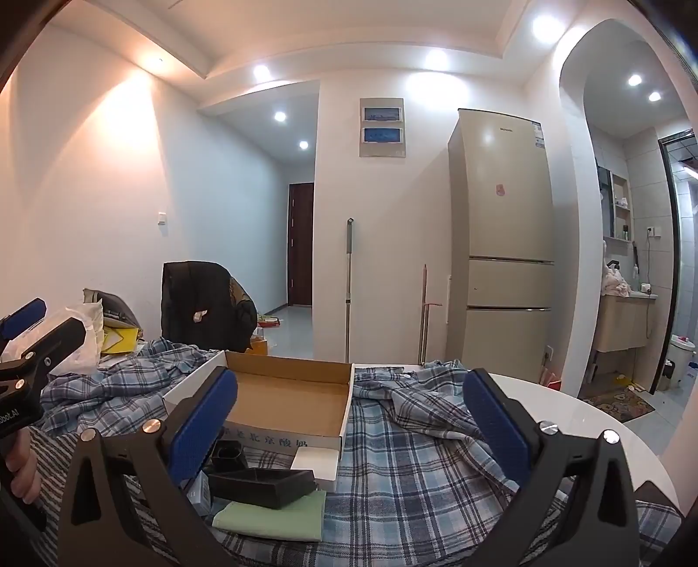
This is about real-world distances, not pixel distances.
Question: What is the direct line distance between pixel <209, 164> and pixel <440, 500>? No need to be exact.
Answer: 3.0 metres

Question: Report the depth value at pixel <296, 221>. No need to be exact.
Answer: 4.6 metres

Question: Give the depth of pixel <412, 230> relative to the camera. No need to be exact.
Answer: 1.7 metres

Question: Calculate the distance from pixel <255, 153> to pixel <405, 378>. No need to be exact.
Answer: 3.7 metres

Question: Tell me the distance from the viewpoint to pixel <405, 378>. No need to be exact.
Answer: 0.4 metres

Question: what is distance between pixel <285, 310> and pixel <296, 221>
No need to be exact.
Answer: 1.6 metres

